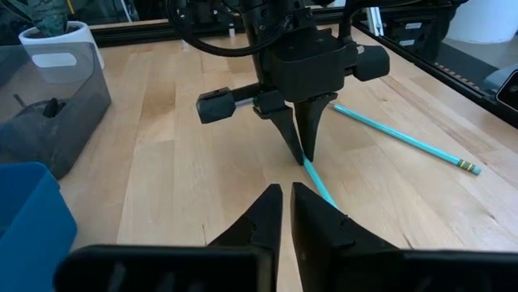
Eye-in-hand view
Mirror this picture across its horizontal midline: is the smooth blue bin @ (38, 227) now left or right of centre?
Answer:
Left.
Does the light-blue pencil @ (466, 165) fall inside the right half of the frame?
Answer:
Yes.
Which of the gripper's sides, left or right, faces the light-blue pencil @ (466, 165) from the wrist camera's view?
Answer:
Right.
